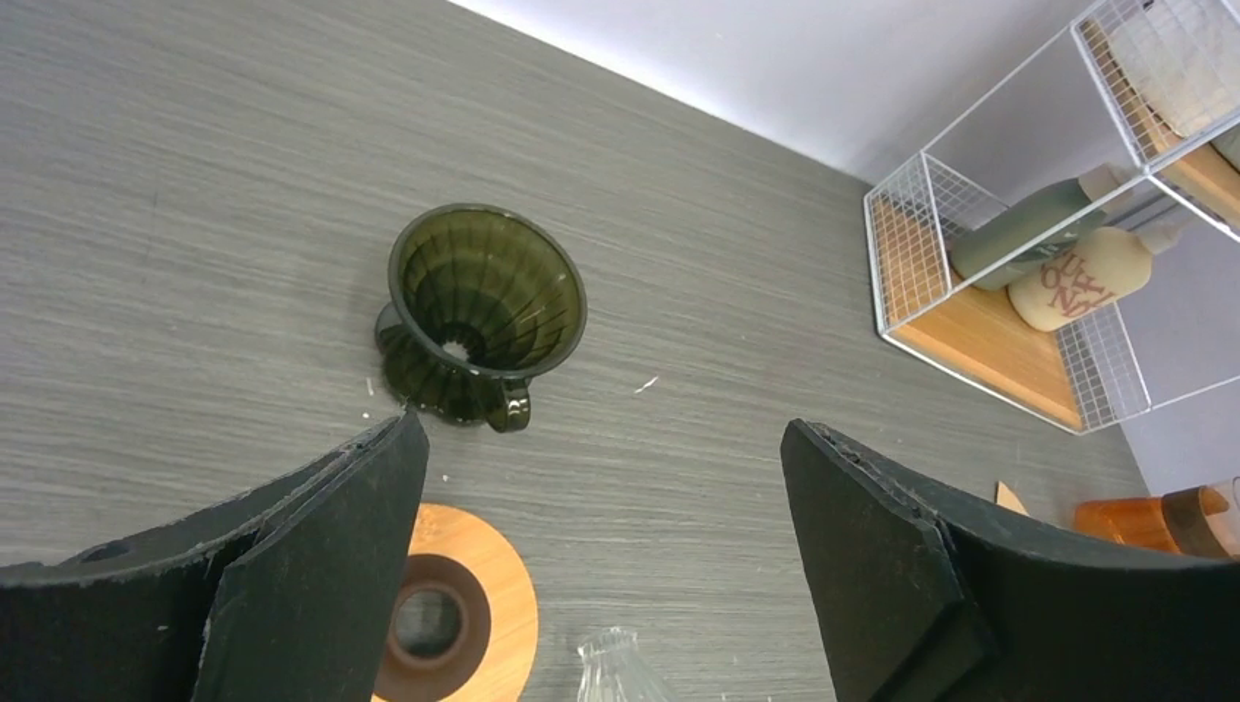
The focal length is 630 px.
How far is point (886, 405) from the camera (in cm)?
57.1
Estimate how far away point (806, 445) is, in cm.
13.0
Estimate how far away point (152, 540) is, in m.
0.076
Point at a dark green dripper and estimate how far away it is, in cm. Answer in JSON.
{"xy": [480, 325], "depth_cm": 38.9}
